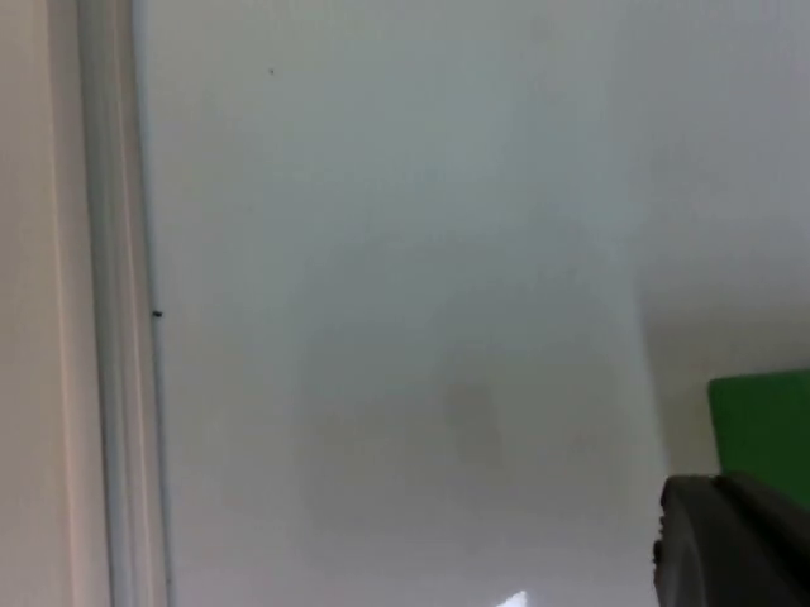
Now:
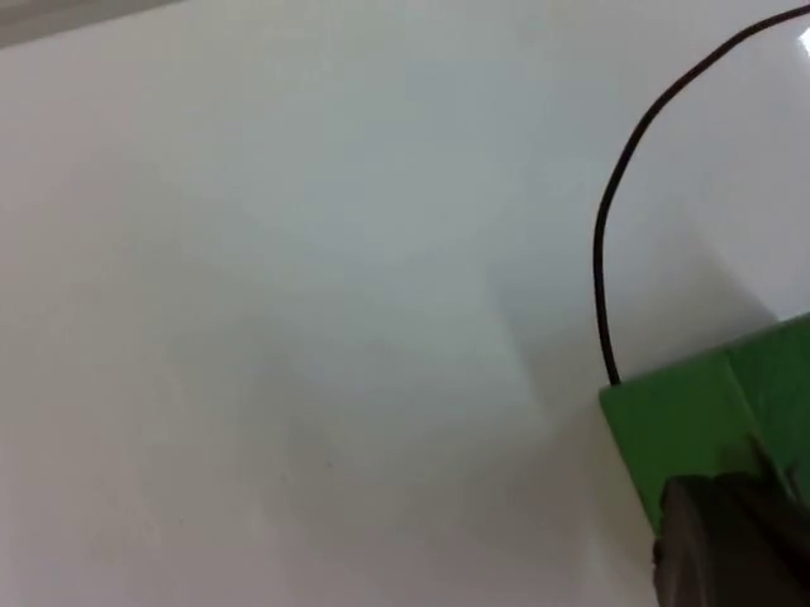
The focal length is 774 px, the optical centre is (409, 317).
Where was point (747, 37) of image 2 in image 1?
out of view
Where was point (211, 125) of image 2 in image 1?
[792, 92]
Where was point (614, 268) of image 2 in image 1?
out of view
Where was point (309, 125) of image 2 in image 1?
out of view
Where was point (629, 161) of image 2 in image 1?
out of view
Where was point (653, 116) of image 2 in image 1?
out of view
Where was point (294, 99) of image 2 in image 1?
out of view
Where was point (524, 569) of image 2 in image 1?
out of view
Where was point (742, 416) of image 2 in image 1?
out of view
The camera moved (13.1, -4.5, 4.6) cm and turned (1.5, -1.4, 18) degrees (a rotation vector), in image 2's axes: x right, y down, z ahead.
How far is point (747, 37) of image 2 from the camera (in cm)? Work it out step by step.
In image 1: out of view, so can't triangulate
Depth by eye ~ 19.8 cm
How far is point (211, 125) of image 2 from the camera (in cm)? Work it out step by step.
In image 1: (792, 92)
Lens distortion: small
Corrected for the turn = (792, 92) rotated by (-1.5, 1.4, -18) degrees = (726, 1)
Shift in x = 726 - 211 = 515 px
Pixels from centre = 726 - 409 = 317 px
Depth = (focal length * move right - pixels from centre * move ahead) / shift = (774 * 13.1 - 317 * 4.6) / 515 = (10139.4 - 1458.2) / 515 = 8681.2 / 515 = 16.9 cm
